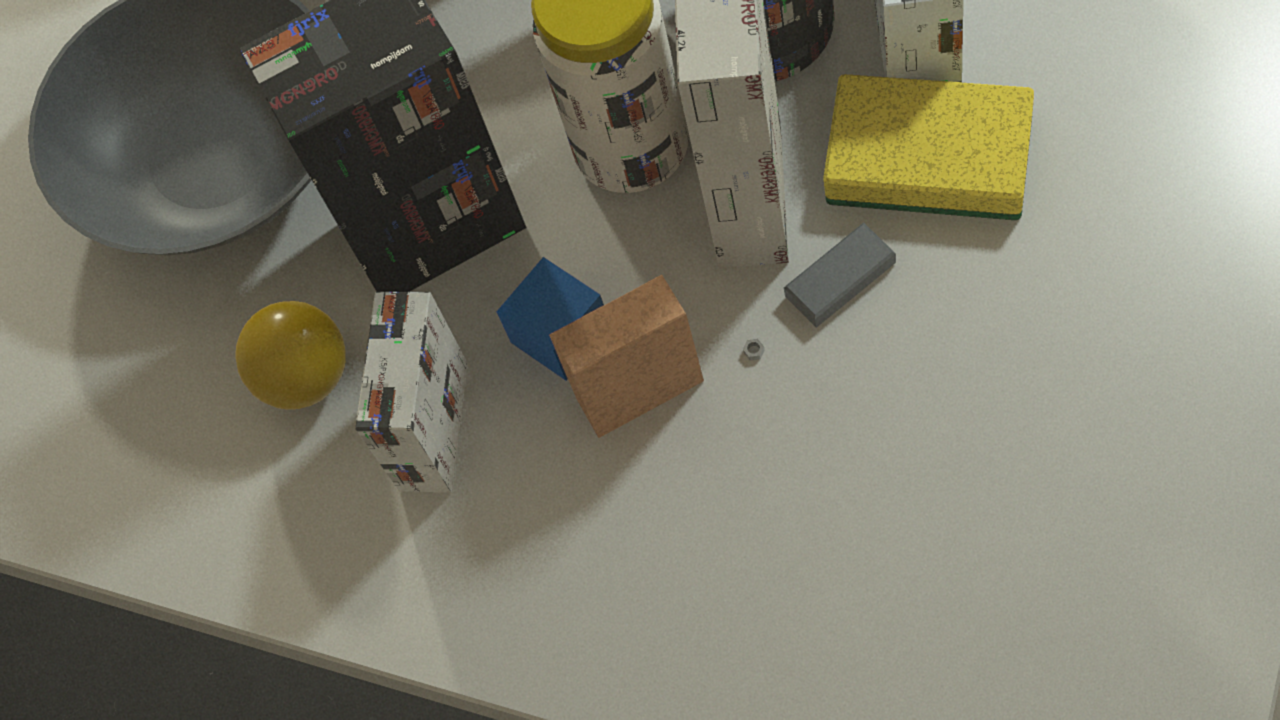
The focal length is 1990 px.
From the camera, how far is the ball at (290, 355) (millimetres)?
1010mm
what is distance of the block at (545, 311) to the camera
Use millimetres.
1016mm
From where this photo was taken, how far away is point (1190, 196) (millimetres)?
1036mm
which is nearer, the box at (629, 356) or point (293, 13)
The box at (629, 356)
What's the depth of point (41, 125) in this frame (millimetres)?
1100mm
